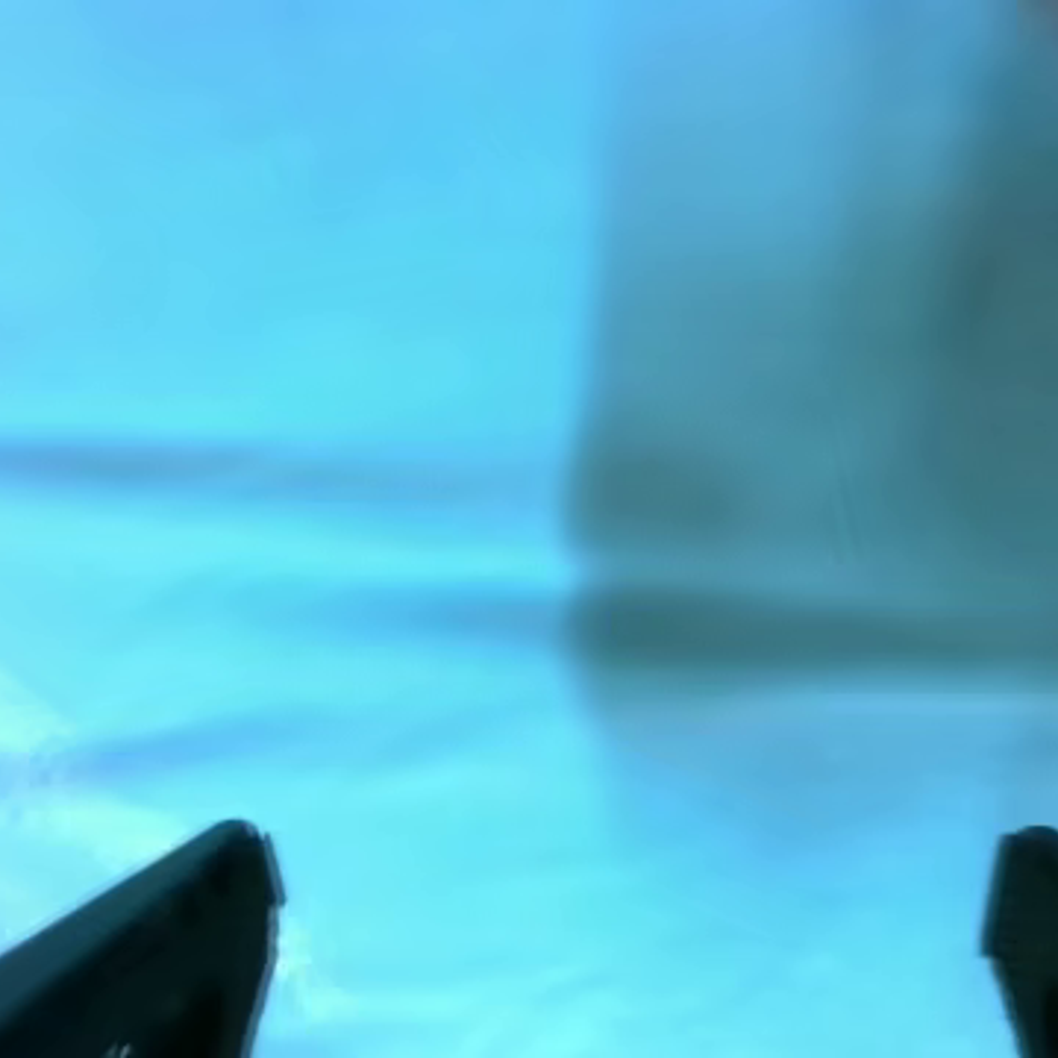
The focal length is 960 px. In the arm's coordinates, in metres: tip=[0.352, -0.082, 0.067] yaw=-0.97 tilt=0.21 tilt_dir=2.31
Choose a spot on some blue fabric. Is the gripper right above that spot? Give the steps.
Blue fabric: at (618, 454)
Where the gripper would land: (728, 535)
Offset right in the image ≈ -0.019 m
Offset up in the image ≈ 0.013 m
Image right, in the arm's axes = (cos(yaw), sin(yaw)) = (cos(-0.97), sin(-0.97)) = (0.565, -0.825)
Image up, in the arm's axes = (-sin(yaw), cos(yaw)) = (0.825, 0.565)
Move = offset right * image right + offset up * image up = -0.019 * (0.565, -0.825) + 0.013 * (0.825, 0.565) = (0.000, 0.023) m
Goal = tip + move = (0.352, -0.082) + (0.000, 0.023) = (0.352, -0.059) m
Distance to move = sqrt(0.000^2 + 0.023^2) = 0.023 m
Lined up (within 0.02 m)? 0.023 >= 0.02, so no
